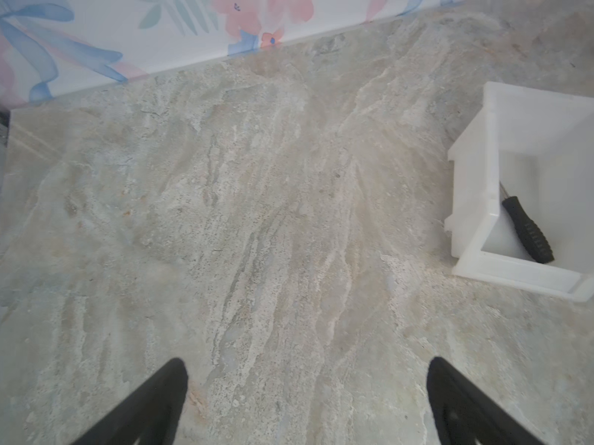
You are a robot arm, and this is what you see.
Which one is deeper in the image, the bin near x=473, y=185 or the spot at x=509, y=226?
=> The spot at x=509, y=226, it's more distant.
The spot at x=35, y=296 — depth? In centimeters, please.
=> 28.6 cm, roughly.
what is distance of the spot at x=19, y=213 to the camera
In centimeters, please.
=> I'd say 31.9 cm.
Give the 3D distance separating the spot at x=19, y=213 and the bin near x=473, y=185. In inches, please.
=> Best guess: 20.1 in.
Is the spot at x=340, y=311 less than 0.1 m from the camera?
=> no
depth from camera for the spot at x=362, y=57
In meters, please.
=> Its depth is about 0.357 m.
